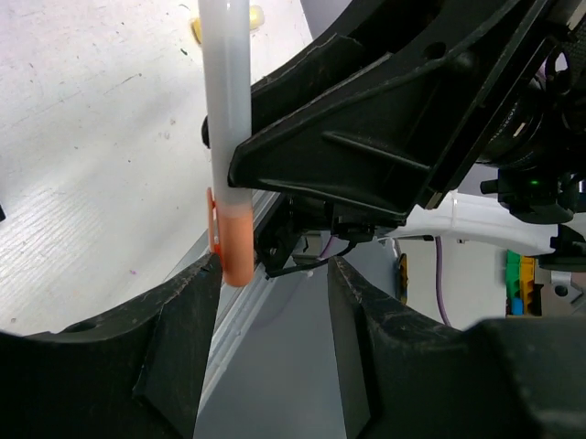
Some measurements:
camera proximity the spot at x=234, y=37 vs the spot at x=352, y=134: the spot at x=234, y=37
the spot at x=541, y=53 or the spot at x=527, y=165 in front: the spot at x=541, y=53
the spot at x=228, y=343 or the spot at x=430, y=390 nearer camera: the spot at x=430, y=390
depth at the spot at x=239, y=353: 42.1 cm
